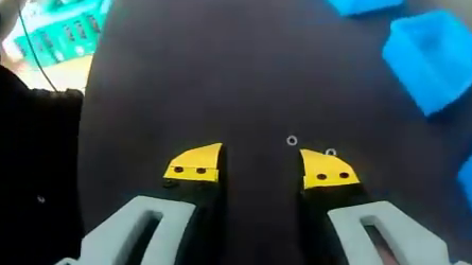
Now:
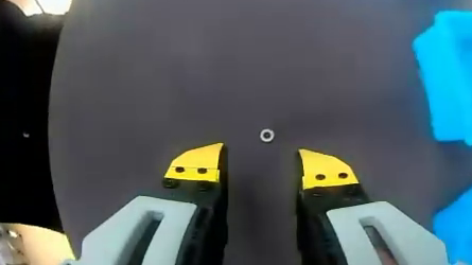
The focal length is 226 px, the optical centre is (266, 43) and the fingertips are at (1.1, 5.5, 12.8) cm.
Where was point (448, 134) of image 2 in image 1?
[432, 107]
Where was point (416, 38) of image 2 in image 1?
[382, 50]
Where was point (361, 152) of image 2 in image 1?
[354, 144]
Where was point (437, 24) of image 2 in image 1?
[394, 32]
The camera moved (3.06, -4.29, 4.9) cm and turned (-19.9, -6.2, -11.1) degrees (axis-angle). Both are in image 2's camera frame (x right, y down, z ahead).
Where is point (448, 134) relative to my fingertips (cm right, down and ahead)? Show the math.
In image 1: (432, 107)
Lens distortion: significant, but it mostly cancels in the depth
With the camera's turn undone = (432, 107) rotated by (19.9, 6.2, 11.1) degrees = (452, 63)
Disparity in y = 63 - 134 = -71 px
Pixels from centre = 63 - 43 = 20 px
Depth = (focal length * move down - pixels from centre * move ahead) / disparity = (226 * (-4.29) - 20 * 4.9) / (-71) = (-969.54 - 98) / (-71) = -1067.54 / (-71) = 15.0 cm
Right of the camera ~ 17.4 cm
Down from the camera ~ 8.7 cm
Offset = (right, down, depth) - fingertips = (17.4, 8.7, 15.0) - (1.1, 5.5, 12.8) = (16.3, 3.2, 2.2) cm
Between the fingers? no
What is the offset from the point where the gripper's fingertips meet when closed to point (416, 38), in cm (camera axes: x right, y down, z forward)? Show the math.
In image 1: (382, 50)
Lens distortion: too large to triangulate
Estimated depth ~ 19.3 cm
Right of the camera ~ 15.2 cm
Down from the camera ~ -0.5 cm
Offset = (right, down, depth) - fingertips = (15.2, -0.5, 19.3) - (1.1, 5.5, 12.8) = (14.1, -6.0, 6.5) cm
Between the fingers? no
